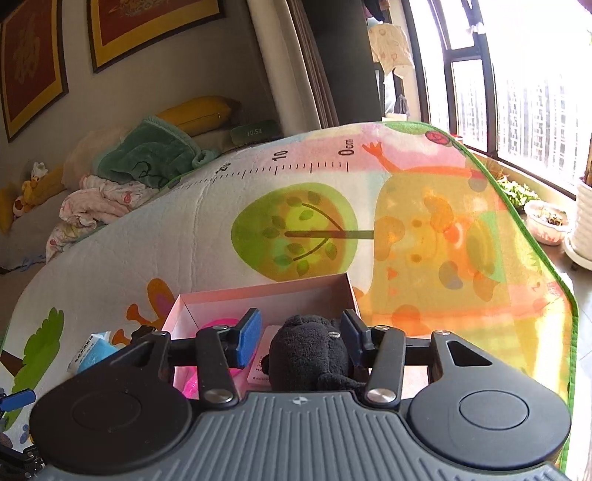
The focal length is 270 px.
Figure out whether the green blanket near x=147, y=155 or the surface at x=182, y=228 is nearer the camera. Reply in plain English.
Looking at the surface at x=182, y=228 and the green blanket near x=147, y=155, the camera sits closer to the surface at x=182, y=228.
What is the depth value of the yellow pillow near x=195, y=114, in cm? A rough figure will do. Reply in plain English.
The yellow pillow near x=195, y=114 has a depth from the camera of 85 centimeters.
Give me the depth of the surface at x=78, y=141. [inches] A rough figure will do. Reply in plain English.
From the lens, the surface at x=78, y=141 is about 35 inches away.
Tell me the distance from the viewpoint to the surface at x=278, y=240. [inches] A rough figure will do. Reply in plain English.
Seen from the camera, the surface at x=278, y=240 lies at a depth of 14 inches.
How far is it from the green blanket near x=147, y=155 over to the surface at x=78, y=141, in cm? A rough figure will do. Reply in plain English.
The green blanket near x=147, y=155 and the surface at x=78, y=141 are 54 centimeters apart.
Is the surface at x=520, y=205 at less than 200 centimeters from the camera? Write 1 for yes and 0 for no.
1
